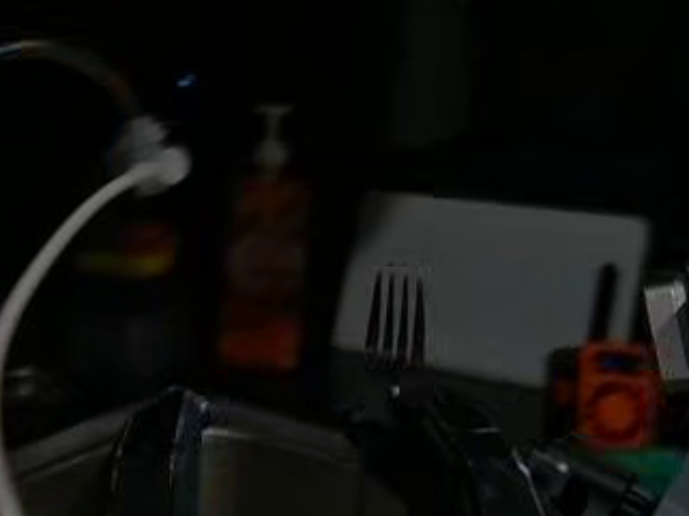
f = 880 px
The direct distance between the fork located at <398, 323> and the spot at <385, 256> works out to eight centimetres.
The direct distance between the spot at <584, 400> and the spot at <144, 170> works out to forty centimetres.
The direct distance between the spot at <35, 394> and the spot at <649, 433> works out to fifty-two centimetres.
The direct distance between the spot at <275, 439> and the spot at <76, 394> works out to nineteen centimetres.
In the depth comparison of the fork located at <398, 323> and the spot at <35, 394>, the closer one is the spot at <35, 394>.
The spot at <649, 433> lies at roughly seventy-four centimetres from the camera.
